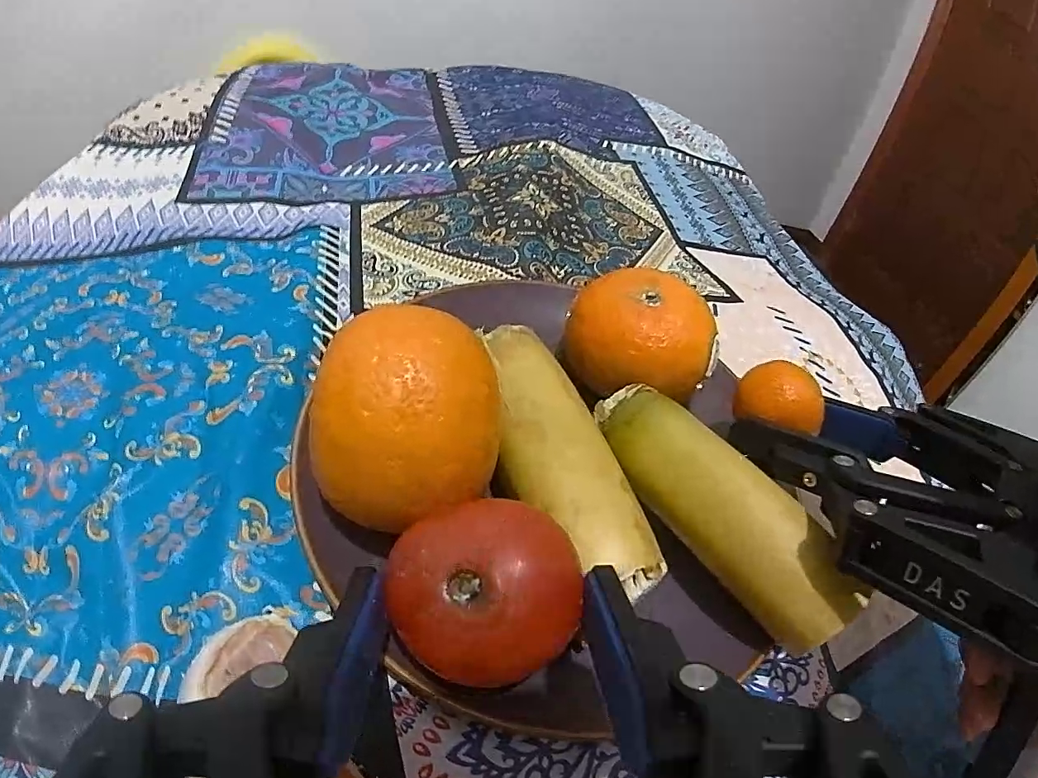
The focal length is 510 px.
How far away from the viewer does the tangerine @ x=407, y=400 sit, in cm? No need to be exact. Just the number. 12
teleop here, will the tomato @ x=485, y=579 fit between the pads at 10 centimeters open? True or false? True
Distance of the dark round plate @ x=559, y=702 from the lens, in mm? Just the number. 131
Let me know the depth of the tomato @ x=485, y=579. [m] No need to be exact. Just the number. 0.11
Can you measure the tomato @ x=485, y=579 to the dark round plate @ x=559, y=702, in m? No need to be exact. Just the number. 0.05
